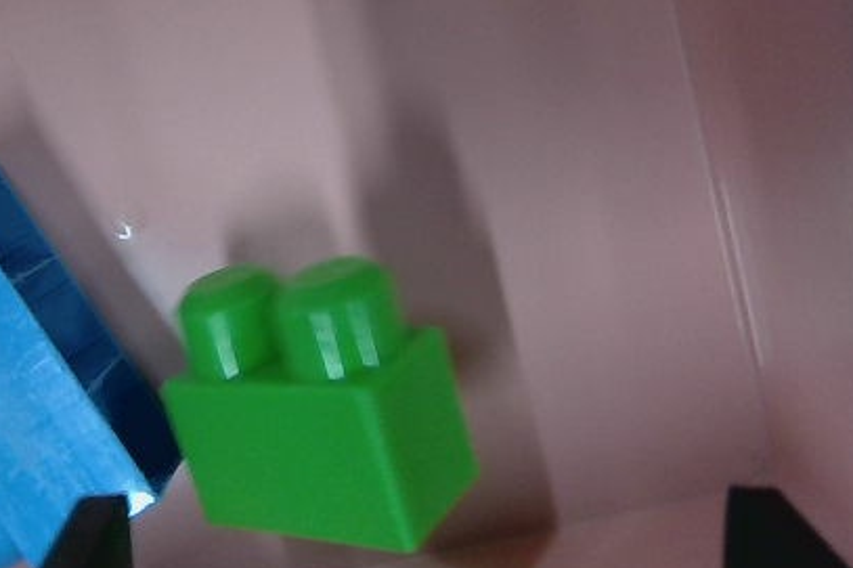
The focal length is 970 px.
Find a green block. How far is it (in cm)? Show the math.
Position in the image: (315, 413)
Edges: (172, 420), (457, 398)
Apparent size = √((457 − 172)² + (420 − 398)²) = 286 px
Real size ≈ 7.0 cm
Depth = focal length × real size ÷ apparent size = 970 × 7.0 ÷ 286 = 23.7 cm
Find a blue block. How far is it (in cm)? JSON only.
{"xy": [13, 382], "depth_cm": 23.7}
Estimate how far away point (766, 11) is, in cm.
20.8
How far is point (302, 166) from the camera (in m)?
0.261
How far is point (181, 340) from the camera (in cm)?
26.7
